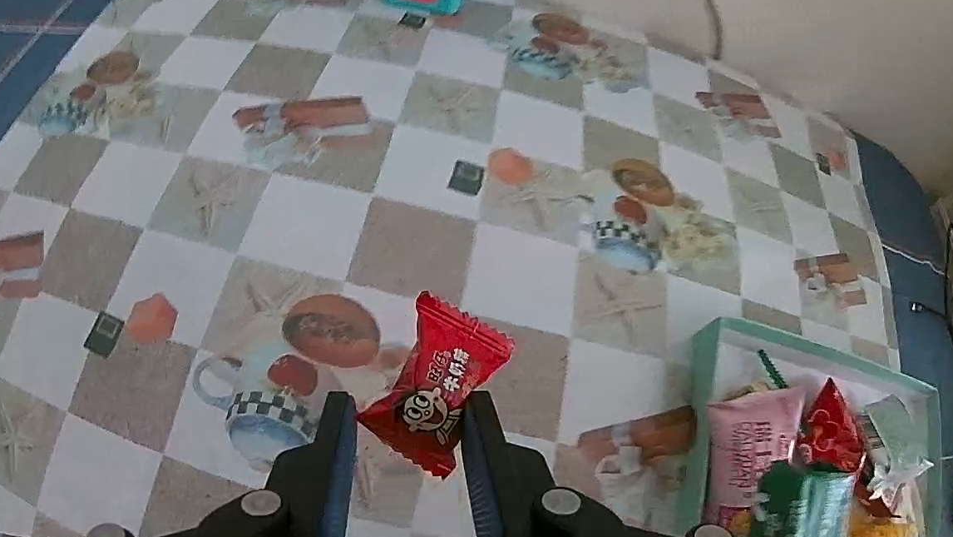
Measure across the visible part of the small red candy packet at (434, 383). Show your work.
Real span ≈ 4.0 cm
Edge pixels: (399, 454), (469, 316)
Span in pixels = √((469 - 399)² + (454 - 316)²) = 155 px
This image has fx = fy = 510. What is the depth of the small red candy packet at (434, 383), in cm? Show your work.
Distance = focal length × real span / span in pixels = 510 × 4.0 / 155 = 13.2 cm
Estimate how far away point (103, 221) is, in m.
0.289
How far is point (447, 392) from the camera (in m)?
0.123
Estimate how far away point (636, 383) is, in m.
0.270
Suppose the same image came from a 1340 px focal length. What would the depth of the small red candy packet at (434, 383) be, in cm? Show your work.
Distance = focal length × real span / span in pixels = 1340 × 4.0 / 155 = 34.6 cm
